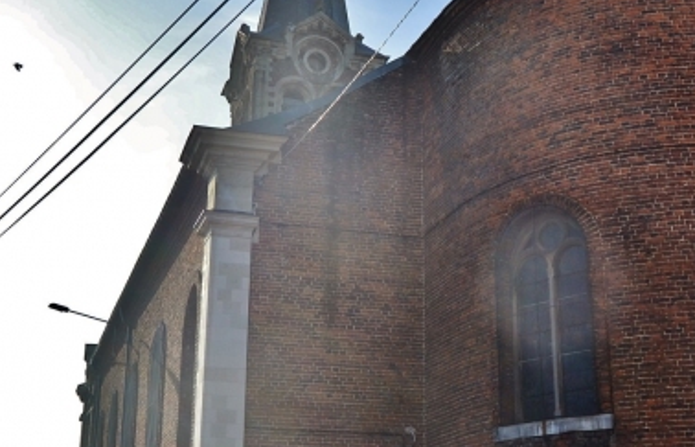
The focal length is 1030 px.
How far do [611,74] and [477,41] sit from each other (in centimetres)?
255

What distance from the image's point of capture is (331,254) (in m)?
15.2

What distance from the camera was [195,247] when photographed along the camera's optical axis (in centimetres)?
1714

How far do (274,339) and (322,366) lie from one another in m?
0.78

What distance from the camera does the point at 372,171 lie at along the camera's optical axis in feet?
51.8

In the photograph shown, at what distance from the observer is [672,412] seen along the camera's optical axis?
1140 centimetres

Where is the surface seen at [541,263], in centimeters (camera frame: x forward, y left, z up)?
(1327, -253, -53)

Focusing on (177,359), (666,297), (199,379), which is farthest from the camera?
(177,359)

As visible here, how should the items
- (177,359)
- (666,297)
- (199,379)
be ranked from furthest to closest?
(177,359), (199,379), (666,297)

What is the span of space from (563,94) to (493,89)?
4.36 feet

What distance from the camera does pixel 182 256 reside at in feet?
61.1

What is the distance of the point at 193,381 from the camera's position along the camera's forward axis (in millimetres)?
16993

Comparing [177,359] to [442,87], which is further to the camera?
[177,359]

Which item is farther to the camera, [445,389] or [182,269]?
[182,269]

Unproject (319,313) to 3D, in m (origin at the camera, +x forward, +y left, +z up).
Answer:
(14.96, 0.40, -1.30)

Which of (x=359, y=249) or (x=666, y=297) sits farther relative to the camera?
(x=359, y=249)

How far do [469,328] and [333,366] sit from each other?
2.12 m

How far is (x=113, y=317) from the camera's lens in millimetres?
27221

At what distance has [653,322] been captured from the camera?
1181 centimetres

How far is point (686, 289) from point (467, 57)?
16.4 ft

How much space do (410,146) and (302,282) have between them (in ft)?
9.34

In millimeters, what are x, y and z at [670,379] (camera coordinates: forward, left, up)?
(11535, -3683, -1787)

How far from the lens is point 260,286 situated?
1488 centimetres
